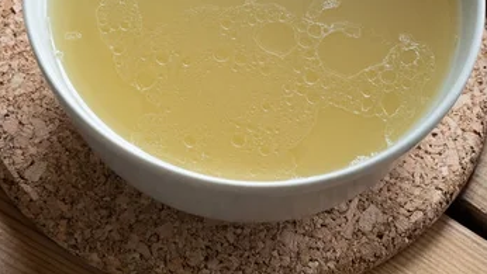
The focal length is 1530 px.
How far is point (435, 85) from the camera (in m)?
0.49
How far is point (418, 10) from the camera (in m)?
0.51
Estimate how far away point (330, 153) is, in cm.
48.2
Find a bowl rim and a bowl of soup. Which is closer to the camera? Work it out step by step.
Bowl rim: pixel (221, 181), depth ≈ 45.3 cm
Bowl of soup: pixel (252, 10), depth ≈ 51.1 cm
Depths: 45.3 < 51.1
Answer: bowl rim
